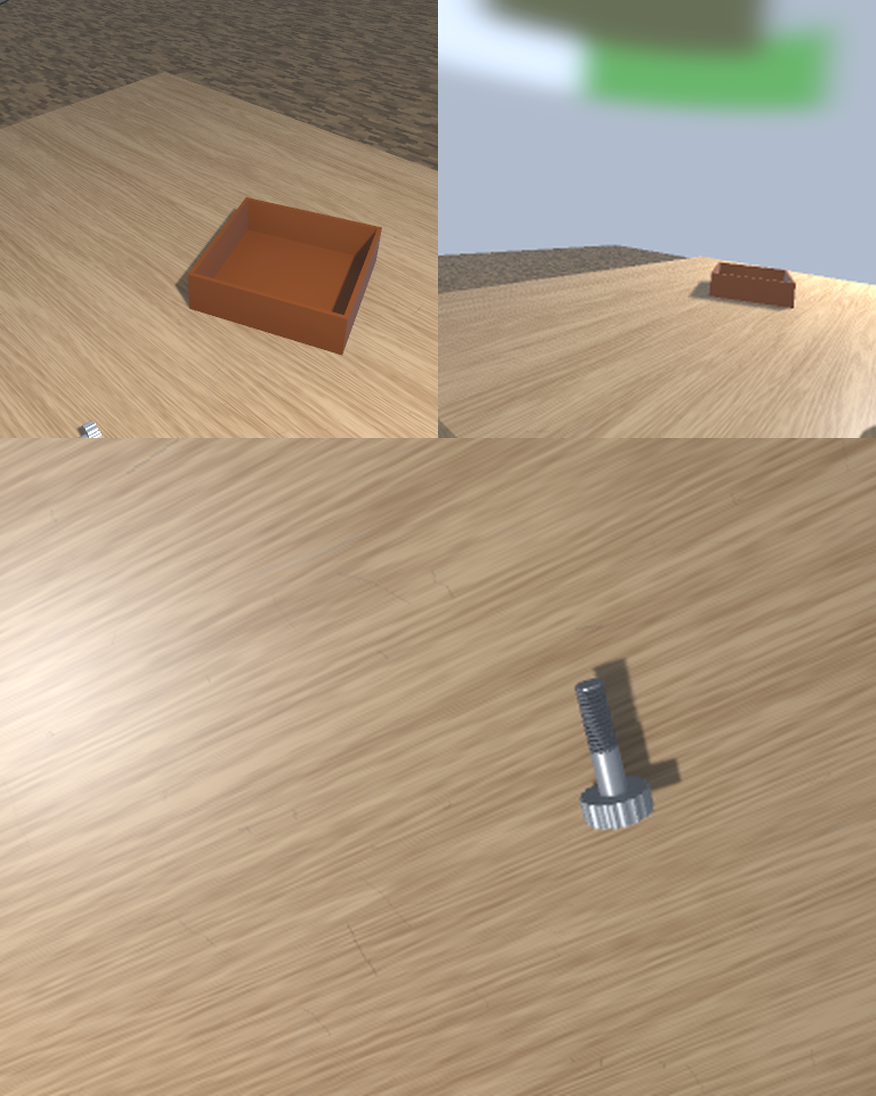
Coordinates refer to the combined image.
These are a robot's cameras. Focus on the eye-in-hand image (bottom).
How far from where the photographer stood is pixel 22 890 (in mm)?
414

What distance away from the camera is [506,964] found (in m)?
0.418

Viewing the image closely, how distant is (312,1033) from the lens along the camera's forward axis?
1.414ft

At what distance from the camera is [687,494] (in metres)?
0.358

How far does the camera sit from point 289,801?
399mm

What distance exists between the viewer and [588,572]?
0.367 meters

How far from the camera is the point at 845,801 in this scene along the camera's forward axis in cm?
39.1

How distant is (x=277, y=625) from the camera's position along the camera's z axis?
0.377 m
